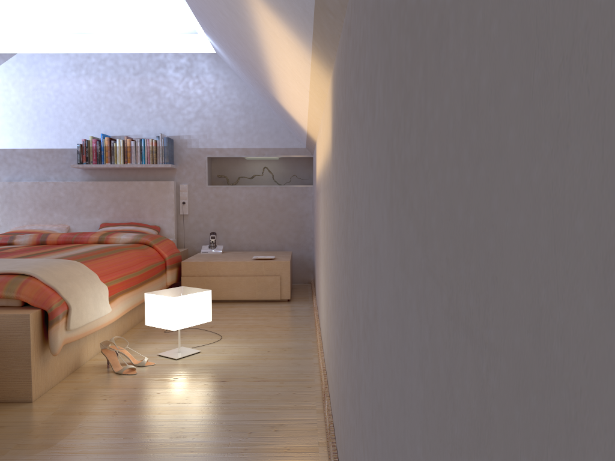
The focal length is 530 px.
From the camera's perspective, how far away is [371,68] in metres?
0.78

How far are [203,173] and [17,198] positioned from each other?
1.75m

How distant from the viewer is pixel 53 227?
4.96 m

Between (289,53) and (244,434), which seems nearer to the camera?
(244,434)

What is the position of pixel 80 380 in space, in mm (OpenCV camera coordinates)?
(-1017, 675, 2388)

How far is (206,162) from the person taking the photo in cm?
509

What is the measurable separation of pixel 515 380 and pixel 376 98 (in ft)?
1.77

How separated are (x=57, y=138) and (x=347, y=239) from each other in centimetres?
466

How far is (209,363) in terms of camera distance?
2638 millimetres

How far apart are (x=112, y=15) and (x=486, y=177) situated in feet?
16.1

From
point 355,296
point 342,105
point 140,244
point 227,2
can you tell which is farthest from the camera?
point 140,244

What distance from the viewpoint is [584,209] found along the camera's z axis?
7.6 inches

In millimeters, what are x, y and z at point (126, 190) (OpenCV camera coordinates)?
(-1699, -375, 4999)

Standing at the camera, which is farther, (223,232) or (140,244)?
(223,232)

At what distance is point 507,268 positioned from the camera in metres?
0.26

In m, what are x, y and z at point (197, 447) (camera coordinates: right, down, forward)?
(-0.36, 0.71, 1.74)

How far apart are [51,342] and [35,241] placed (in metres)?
2.08

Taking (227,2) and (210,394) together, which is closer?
(210,394)

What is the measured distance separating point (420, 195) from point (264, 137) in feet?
15.5

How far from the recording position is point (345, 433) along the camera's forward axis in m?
1.29

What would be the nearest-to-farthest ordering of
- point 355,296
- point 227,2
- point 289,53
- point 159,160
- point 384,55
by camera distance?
point 384,55, point 355,296, point 289,53, point 227,2, point 159,160

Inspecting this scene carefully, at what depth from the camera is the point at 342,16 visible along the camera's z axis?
1278mm

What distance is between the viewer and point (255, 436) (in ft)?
5.96
